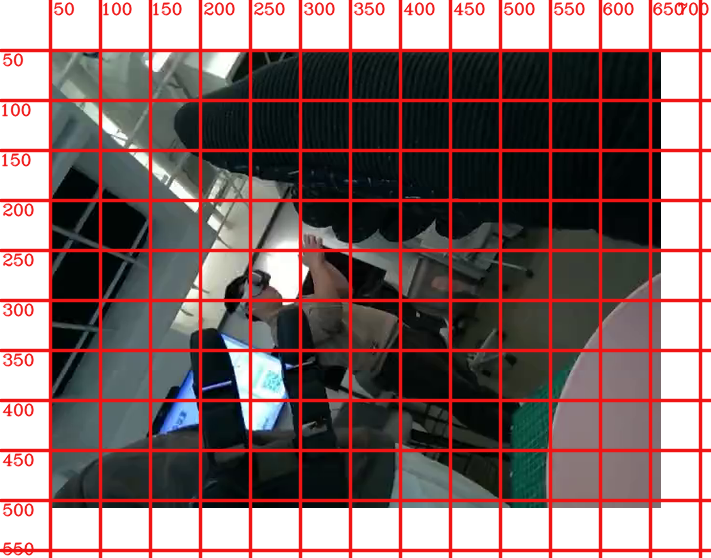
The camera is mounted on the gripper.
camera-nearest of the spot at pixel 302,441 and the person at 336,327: the spot at pixel 302,441
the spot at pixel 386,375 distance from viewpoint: 4.2 ft
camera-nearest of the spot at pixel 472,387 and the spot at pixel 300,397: the spot at pixel 300,397
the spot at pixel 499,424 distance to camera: 4.3 ft
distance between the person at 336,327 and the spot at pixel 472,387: 1.6 ft
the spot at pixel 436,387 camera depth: 4.2 ft
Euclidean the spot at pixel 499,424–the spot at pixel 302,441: 4.2 ft
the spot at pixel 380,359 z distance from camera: 4.1 ft
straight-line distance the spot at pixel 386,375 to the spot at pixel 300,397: 3.6 ft
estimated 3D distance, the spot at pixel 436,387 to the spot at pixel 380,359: 0.7 ft
